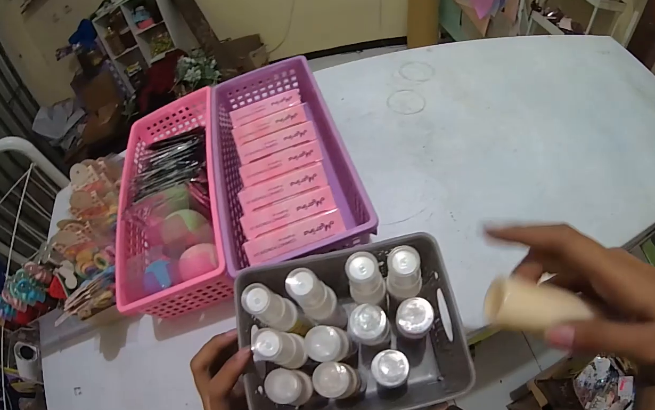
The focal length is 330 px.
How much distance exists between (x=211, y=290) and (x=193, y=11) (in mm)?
2016

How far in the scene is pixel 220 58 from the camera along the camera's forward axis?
1.81m

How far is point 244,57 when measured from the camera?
1.85m

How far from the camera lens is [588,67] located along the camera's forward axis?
39.3cm

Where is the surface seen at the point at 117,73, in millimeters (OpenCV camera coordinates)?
(-1411, -855, 1695)

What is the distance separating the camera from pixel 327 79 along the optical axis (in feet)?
1.44

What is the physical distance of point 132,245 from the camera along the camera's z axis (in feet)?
0.94

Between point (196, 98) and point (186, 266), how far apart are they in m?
0.22

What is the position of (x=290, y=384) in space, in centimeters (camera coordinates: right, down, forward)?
(-2.5, 10.1, 16.7)

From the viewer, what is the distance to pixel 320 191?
10.10 inches

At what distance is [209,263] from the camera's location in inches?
9.45

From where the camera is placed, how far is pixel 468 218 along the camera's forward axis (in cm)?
29.4

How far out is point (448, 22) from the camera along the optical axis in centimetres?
179.9

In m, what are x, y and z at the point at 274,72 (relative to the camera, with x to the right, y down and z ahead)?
(-0.068, -0.157, 0.367)

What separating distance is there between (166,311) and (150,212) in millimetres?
96
